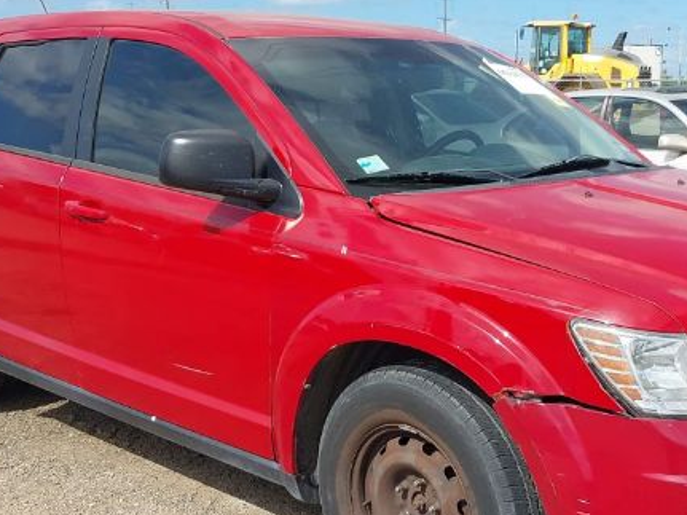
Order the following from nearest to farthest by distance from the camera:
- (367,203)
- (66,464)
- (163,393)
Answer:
(367,203)
(163,393)
(66,464)

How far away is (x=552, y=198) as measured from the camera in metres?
3.30

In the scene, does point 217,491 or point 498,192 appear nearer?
point 498,192

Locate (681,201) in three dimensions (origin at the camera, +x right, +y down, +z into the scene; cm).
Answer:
(109, -18, 339)

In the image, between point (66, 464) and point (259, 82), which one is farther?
point (66, 464)

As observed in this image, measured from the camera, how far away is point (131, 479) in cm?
445

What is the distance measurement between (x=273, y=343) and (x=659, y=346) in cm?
130

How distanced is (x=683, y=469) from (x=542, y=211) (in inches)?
37.9

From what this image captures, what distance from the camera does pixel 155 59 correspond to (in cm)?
400

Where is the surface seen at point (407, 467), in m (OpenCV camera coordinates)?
(0.18, 0.61, 3.07)

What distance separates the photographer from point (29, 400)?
18.1ft

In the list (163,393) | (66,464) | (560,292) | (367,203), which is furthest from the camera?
(66,464)

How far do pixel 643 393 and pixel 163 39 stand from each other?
2290 millimetres

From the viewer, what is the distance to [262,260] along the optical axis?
337cm

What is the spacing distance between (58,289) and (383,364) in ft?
5.33

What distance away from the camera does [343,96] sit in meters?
3.66

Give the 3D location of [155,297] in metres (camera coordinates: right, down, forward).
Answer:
(-0.65, 0.14, 3.78)

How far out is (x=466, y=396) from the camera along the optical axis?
2.84m

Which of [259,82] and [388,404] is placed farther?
[259,82]

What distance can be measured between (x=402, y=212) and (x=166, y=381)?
1208 millimetres

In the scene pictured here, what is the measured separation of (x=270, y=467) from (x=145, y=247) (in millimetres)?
892

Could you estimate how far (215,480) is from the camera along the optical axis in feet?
14.4

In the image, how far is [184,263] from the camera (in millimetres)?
3637
